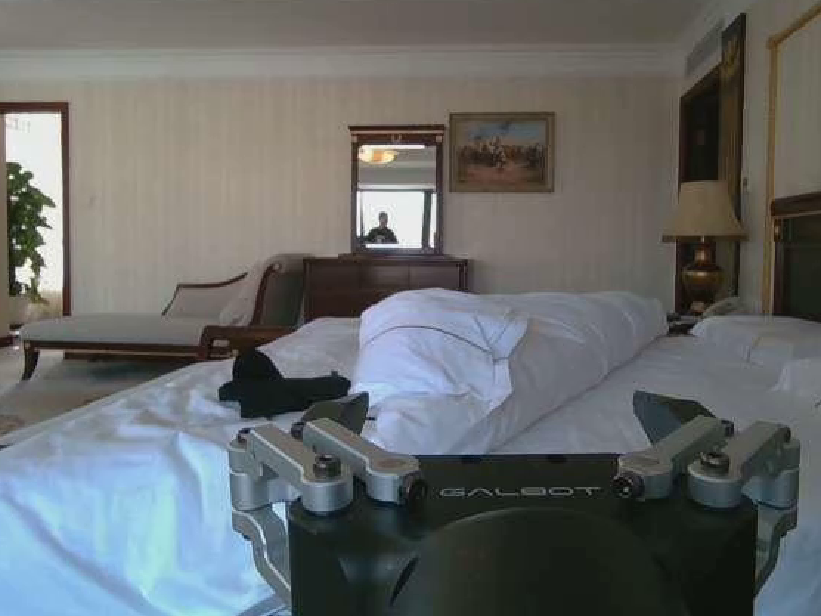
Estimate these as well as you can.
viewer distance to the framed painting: 4.48 m
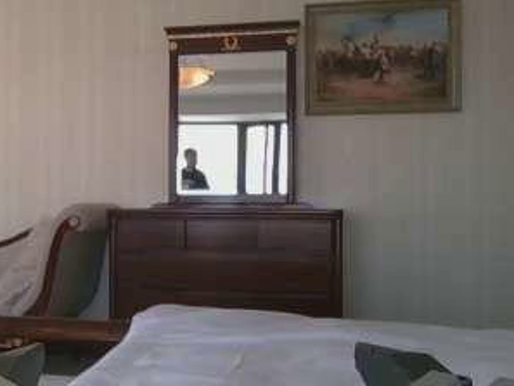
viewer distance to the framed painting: 3.64 m
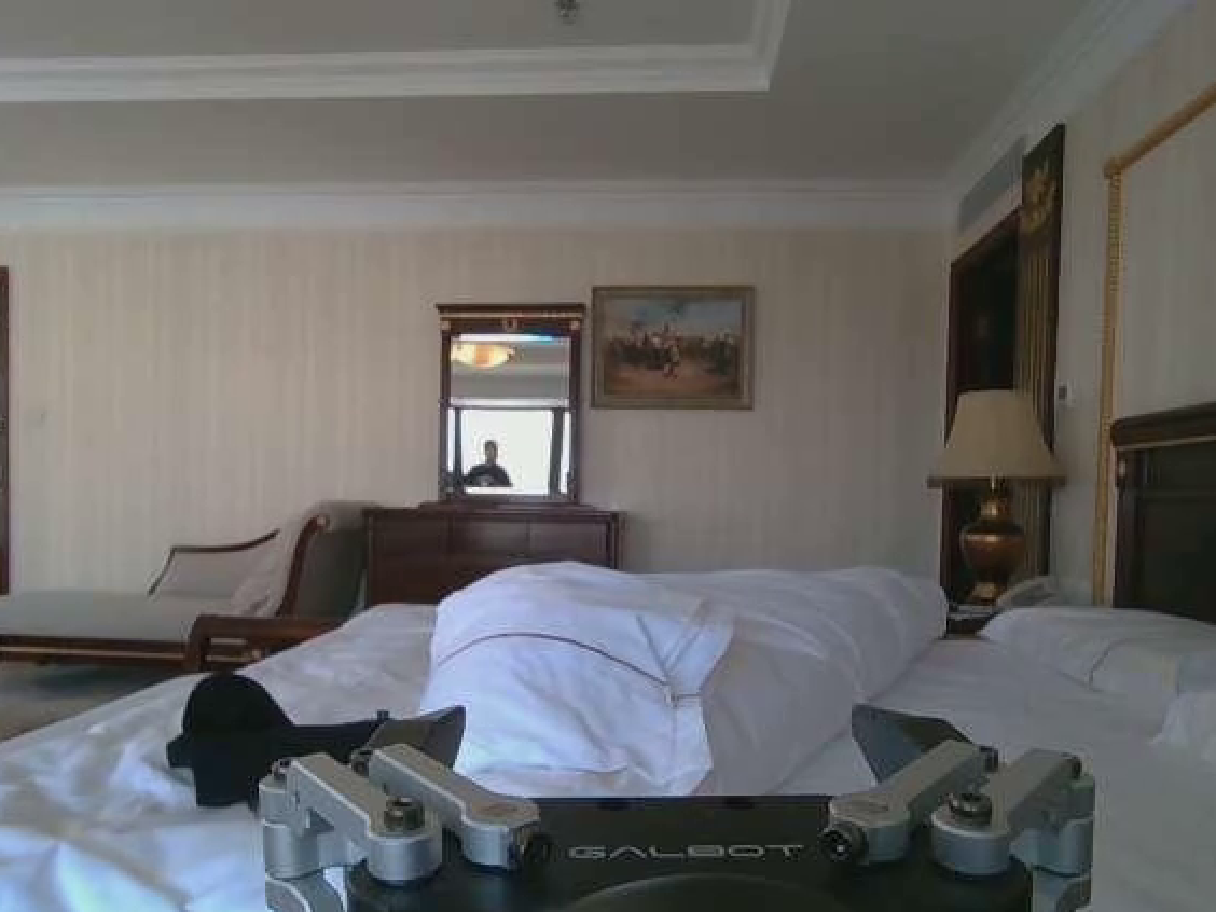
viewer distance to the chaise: 3.66 m
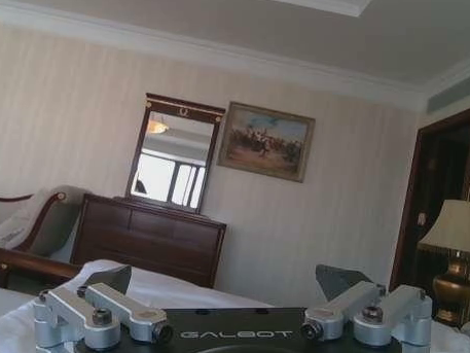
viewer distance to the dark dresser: 3.21 m
